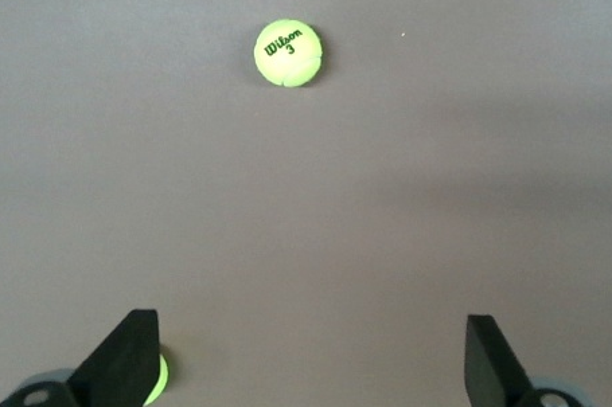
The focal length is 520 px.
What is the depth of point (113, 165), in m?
0.60
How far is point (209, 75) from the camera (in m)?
0.58
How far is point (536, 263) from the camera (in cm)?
60.6
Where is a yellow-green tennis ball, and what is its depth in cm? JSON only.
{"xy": [289, 53], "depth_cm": 50.8}
